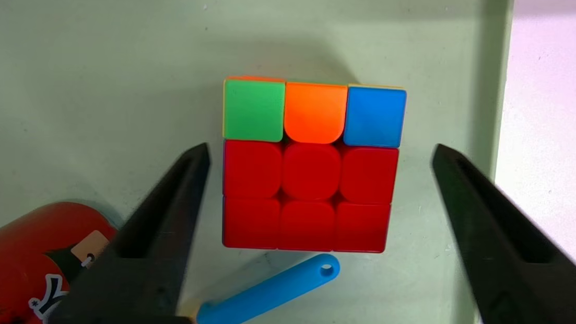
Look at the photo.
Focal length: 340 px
How far away does the cube near column 311, row 200 sit from the point where this was shot in millimetres?

It's 106 mm away.

how far past the can near column 1, row 278 is pixel column 192, row 137, depth-wise
(Unit: millimetres)

Pixel column 192, row 137 is farther by 51 mm.

What's the z-distance of pixel column 293, row 116 from the camera in millimetres?

Pixel column 293, row 116 sits about 101 mm away.

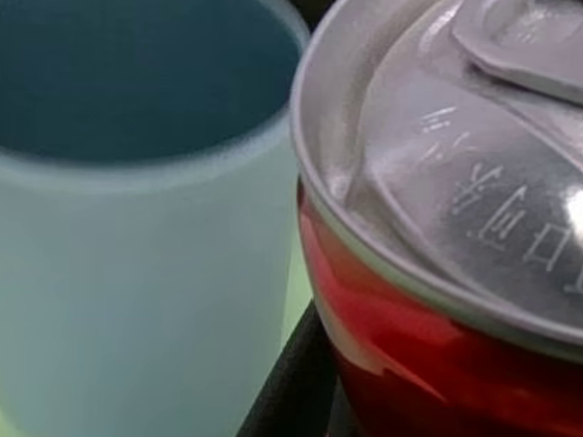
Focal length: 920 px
How far away does pixel column 231, row 285 sit from the point where this was shot in millimetres?

It's 187 mm away.

What's the z-distance of pixel column 578, row 244 from the camera in millimetres?

Pixel column 578, row 244 sits about 72 mm away.

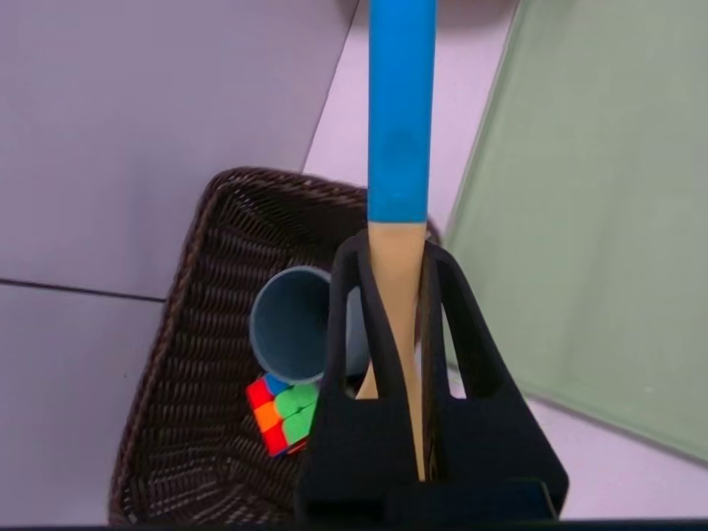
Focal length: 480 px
How far away does the blue-grey cup near column 288, row 321 sit from the point where this was shot in millimetres?

It's 337 mm away.

What's the z-distance of the spoon near column 400, row 133 from the camera in millimetres?

The spoon near column 400, row 133 sits about 103 mm away.

